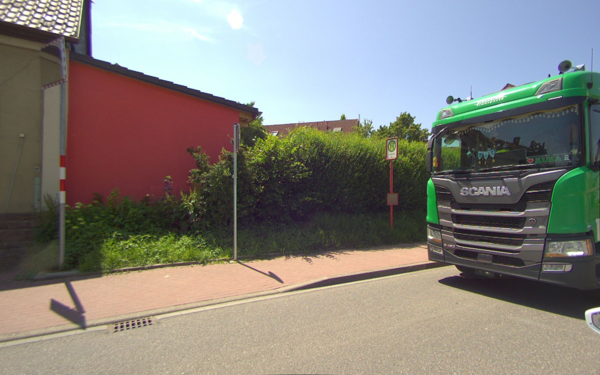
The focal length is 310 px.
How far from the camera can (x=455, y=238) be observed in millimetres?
5747

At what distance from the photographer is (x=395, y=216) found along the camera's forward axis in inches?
396

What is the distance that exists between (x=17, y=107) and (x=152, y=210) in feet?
11.4

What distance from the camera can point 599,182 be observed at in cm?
416

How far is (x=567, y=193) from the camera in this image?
14.0ft

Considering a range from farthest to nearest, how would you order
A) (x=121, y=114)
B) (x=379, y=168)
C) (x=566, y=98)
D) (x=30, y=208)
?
(x=379, y=168), (x=121, y=114), (x=30, y=208), (x=566, y=98)

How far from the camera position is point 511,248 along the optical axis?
4.86m

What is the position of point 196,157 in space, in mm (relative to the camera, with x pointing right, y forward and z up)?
(-2675, 7746, 777)

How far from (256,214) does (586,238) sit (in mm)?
7108

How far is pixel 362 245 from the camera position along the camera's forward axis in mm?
8066

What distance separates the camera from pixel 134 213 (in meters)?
6.99

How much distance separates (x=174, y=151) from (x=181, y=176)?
703 mm

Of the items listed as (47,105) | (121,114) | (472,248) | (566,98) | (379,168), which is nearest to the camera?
(566,98)

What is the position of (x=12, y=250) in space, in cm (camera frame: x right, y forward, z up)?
(-624, 663, -125)

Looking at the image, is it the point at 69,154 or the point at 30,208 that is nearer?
the point at 30,208

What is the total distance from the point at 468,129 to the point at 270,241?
4727 millimetres

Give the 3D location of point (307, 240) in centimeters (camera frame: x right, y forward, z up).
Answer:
(14, 759, -121)

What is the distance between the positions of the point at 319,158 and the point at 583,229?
591 cm

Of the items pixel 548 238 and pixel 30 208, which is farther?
pixel 30 208

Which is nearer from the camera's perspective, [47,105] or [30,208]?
[30,208]

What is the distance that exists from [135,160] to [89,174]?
108 centimetres

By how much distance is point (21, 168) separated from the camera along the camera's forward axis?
6.75 m

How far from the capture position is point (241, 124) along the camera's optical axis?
10278 mm
